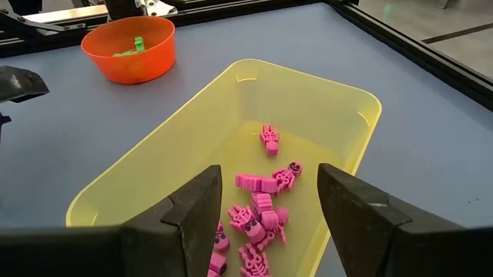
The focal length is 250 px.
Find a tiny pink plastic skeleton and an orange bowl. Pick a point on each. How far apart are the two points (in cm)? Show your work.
Tiny pink plastic skeleton: pixel (269, 137), depth ≈ 23.5 cm
Orange bowl: pixel (134, 68), depth ≈ 30.8 cm
Difference in the image plane ≈ 18.1 cm
Depth difference = 30.8 - 23.5 = 7.3 cm
Distance = sqrt(difference in the image plane^2 + depth difference^2) = sqrt(18.1^2 + 7.3^2) = 19.5 cm
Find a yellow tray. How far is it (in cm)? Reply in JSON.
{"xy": [322, 112], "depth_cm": 21.9}
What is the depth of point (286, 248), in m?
0.173
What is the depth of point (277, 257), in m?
0.170
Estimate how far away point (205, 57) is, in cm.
36.6
